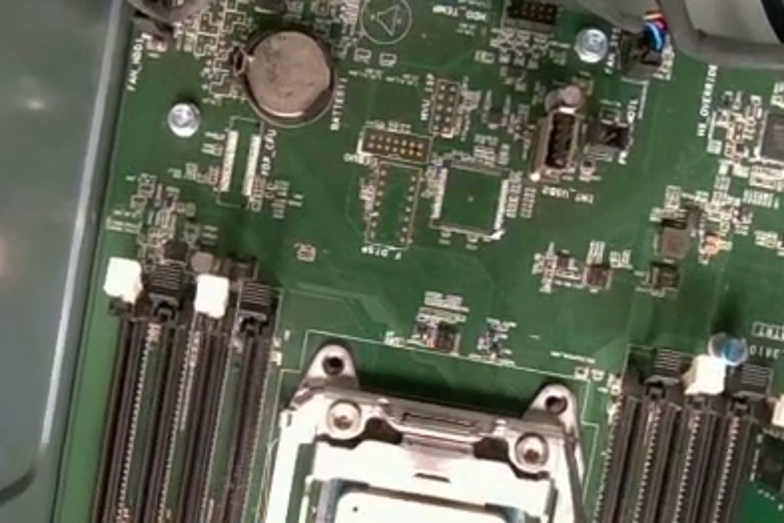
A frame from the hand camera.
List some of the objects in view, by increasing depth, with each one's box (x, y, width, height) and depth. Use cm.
silver screw: [327, 401, 34, 32], 19.0 cm
silver screw: [515, 433, 34, 34], 19.0 cm
silver screw: [575, 28, 33, 36], 19.0 cm
silver screw: [166, 102, 35, 36], 19.1 cm

